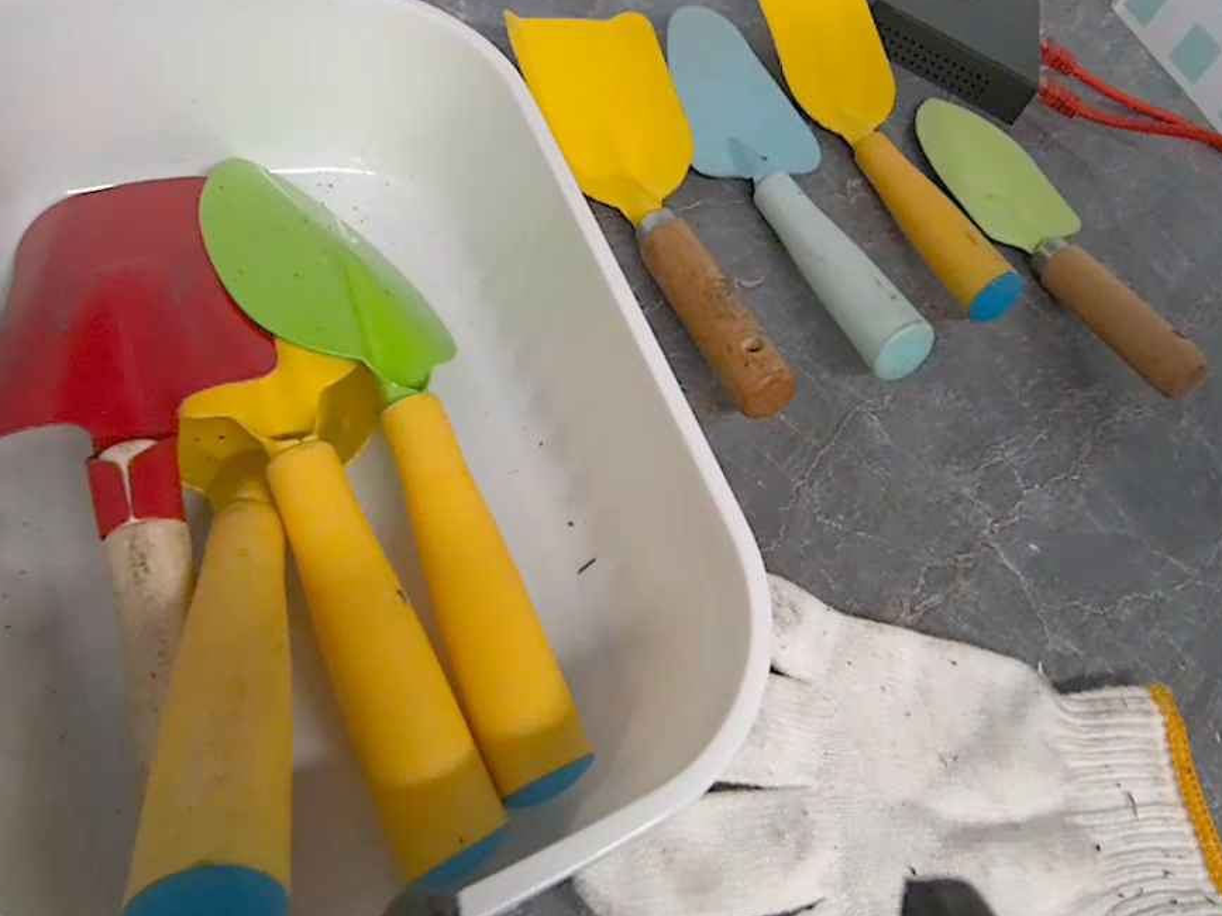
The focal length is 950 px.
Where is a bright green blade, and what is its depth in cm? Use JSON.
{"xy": [320, 289], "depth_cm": 25.7}
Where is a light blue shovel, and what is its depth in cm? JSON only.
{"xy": [753, 143], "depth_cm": 41.3}
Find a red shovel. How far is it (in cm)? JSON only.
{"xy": [123, 331], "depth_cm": 23.5}
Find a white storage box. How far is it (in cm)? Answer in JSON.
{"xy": [38, 90], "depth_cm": 25.6}
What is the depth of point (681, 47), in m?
0.42
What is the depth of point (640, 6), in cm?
45.8
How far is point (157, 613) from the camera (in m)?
0.20
